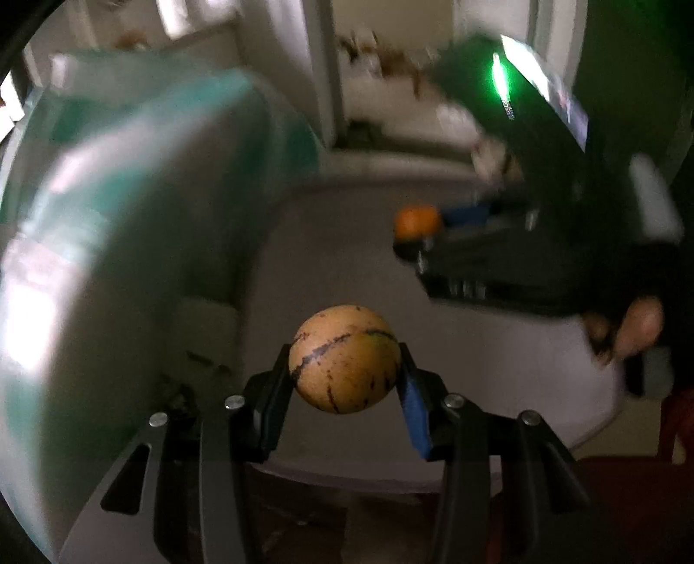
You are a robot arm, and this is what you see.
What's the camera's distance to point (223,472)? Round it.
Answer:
5 centimeters.
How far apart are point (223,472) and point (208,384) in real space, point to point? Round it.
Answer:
15 centimeters.
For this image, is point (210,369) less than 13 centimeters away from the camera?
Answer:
No.
